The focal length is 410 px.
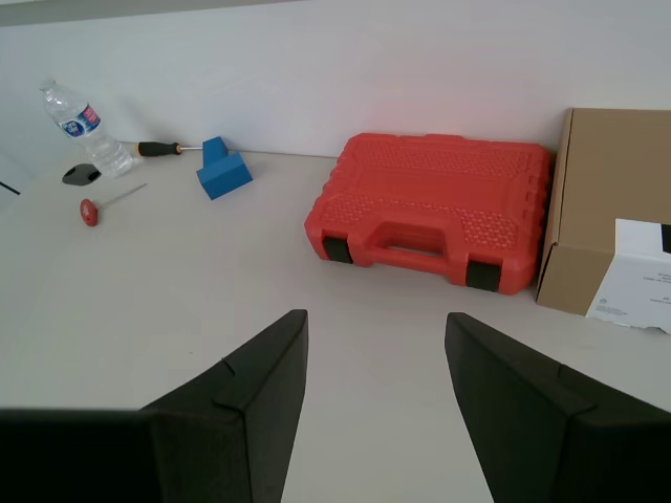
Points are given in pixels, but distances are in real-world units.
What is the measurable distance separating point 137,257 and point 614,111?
67.3 centimetres

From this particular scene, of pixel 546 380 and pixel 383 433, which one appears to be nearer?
pixel 546 380

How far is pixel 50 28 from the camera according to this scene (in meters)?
0.66

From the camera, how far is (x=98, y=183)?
31.20 inches

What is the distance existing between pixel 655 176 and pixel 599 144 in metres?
0.06

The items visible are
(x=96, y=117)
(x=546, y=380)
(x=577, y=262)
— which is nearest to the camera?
(x=546, y=380)

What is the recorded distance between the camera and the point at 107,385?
19.94 inches

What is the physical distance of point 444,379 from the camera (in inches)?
16.53

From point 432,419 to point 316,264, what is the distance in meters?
0.24

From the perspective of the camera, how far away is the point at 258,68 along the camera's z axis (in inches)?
22.41

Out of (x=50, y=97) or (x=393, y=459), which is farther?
(x=50, y=97)

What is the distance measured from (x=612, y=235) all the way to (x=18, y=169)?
1.42 m

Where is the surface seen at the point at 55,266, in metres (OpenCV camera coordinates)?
(-0.480, 0.022, 0.670)

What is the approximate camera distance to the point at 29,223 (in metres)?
0.77

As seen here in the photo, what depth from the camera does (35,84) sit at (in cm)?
79.8

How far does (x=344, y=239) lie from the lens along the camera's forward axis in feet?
1.64

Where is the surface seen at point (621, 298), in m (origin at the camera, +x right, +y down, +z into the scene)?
(0.267, 0.043, 0.385)

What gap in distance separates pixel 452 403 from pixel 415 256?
0.17 meters

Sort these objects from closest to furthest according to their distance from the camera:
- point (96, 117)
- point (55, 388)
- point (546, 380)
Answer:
point (546, 380)
point (55, 388)
point (96, 117)

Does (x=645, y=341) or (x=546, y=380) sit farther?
(x=645, y=341)

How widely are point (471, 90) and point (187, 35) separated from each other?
40.1cm

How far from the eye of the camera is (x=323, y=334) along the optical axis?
483 millimetres

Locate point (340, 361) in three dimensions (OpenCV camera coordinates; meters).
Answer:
(-0.003, 0.121, 0.457)
